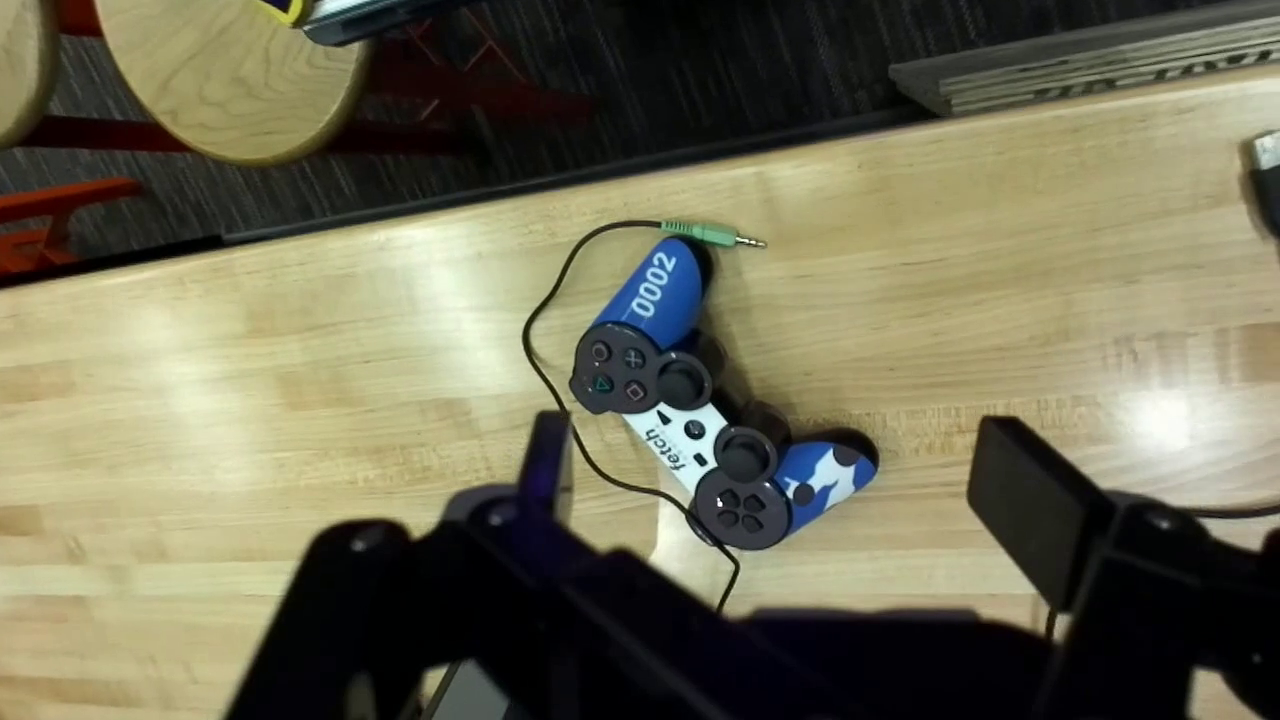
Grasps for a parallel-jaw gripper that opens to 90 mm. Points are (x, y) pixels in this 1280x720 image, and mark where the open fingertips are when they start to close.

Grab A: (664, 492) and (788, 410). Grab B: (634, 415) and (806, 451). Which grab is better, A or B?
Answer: A

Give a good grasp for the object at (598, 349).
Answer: [[600, 433], [749, 348]]

